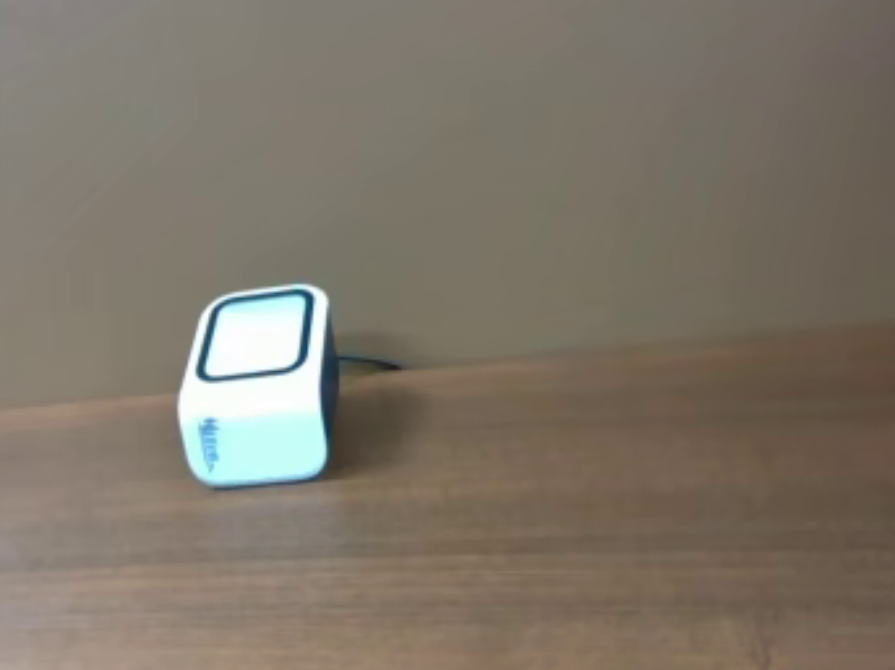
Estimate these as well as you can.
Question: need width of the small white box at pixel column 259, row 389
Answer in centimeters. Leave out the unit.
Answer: 9.4

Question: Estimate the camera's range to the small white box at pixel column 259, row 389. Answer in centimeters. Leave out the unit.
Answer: 50.2

